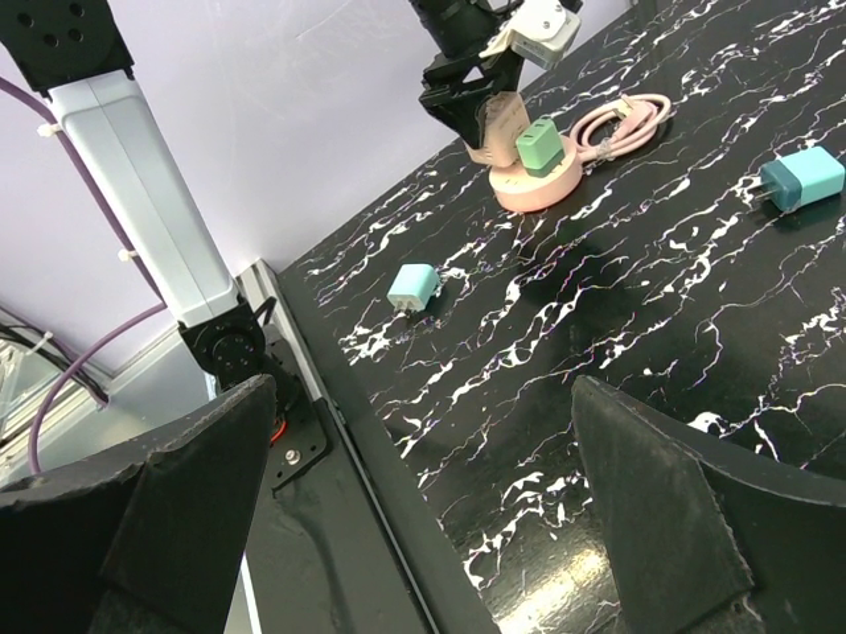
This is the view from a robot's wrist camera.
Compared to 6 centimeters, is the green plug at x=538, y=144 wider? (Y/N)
N
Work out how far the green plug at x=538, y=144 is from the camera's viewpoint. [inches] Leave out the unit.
20.6
